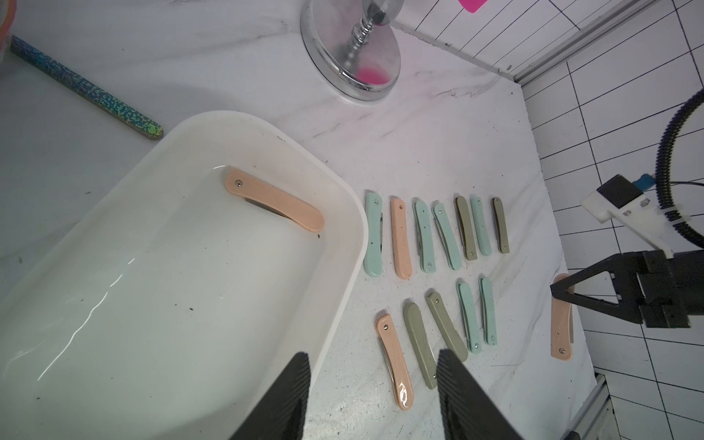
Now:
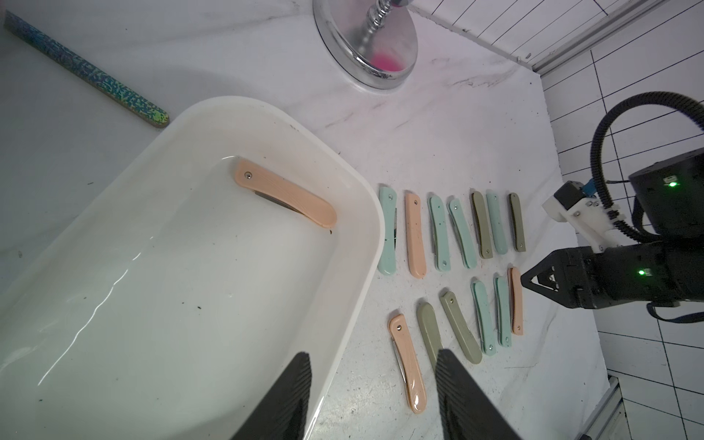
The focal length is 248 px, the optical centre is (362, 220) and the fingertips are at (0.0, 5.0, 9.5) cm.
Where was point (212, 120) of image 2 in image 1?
[204, 133]
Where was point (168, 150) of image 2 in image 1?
[162, 161]
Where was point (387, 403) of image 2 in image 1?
[375, 401]
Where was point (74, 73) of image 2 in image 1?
[74, 91]
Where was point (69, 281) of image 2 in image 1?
[67, 284]
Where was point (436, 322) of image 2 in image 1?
[422, 322]
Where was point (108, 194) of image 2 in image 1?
[107, 201]
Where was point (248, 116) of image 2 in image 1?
[238, 128]
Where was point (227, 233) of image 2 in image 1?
[218, 238]
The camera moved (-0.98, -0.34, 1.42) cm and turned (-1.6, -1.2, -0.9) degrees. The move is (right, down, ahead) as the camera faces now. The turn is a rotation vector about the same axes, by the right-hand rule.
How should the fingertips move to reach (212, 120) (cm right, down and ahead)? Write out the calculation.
Same point in image 1: (204, 133)
Lens distortion: small
With the camera's turn undone = (204, 133) rotated by (1.6, 1.2, 0.9) degrees = (211, 124)
Parallax in y = 124 - 120 = 4 px, too small to triangulate
Depth ≈ 18.3 cm
Right of the camera ≈ -11.1 cm
Down from the camera ≈ -6.9 cm
Offset = (right, down, depth) - fingertips = (-11.1, -6.9, 18.3) - (0.0, 5.0, 9.5) = (-11.1, -11.9, 8.8) cm
Is that point where the fingertips would close? no
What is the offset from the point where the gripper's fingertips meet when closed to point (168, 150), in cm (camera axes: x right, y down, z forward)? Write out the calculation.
Same point in image 1: (162, 161)
Lens distortion: small
With the camera's turn undone = (162, 161) rotated by (1.6, 1.2, 0.9) degrees = (170, 152)
Parallax in x = 170 - 168 = 2 px, too small to triangulate
Depth ≈ 15.7 cm
Right of the camera ≈ -12.4 cm
Down from the camera ≈ -4.2 cm
Offset = (right, down, depth) - fingertips = (-12.4, -4.2, 15.7) - (0.0, 5.0, 9.5) = (-12.4, -9.2, 6.2) cm
Is that point where the fingertips would close? no
